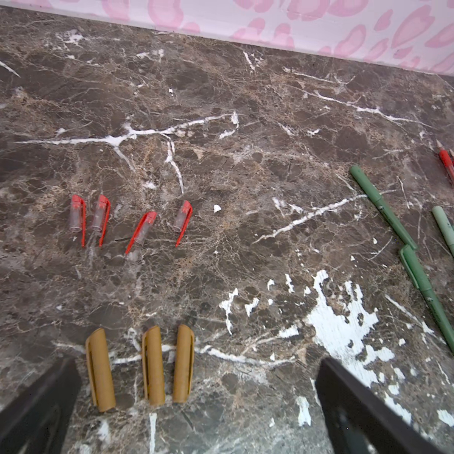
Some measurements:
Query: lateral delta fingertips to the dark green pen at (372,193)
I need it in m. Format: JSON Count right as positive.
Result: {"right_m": 0.264}
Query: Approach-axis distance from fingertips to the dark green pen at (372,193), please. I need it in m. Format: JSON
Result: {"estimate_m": 0.288}
